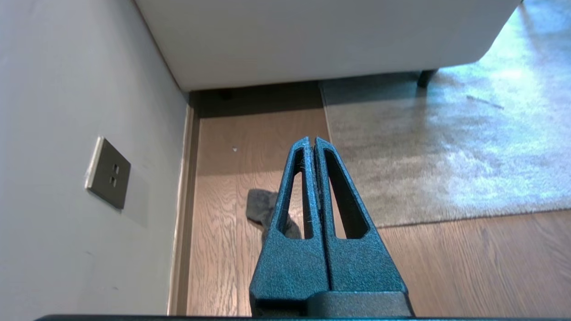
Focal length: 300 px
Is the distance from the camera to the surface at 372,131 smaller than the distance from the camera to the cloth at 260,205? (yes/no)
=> No.
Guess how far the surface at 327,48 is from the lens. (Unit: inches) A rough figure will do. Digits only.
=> 29
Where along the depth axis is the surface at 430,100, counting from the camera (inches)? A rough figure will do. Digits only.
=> 37
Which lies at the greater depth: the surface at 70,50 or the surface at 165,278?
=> surface at 165,278
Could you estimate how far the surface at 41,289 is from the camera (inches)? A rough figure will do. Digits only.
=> 12
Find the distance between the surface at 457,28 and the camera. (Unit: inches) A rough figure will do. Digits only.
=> 28
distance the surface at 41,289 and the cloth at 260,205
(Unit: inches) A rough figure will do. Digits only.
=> 19
